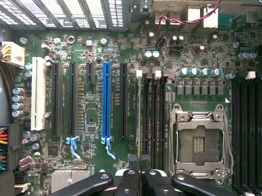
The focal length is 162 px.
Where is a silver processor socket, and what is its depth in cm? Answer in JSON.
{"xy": [198, 140], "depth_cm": 20.5}
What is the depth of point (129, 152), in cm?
20.5
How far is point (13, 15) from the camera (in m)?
0.171
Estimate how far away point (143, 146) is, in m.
0.203
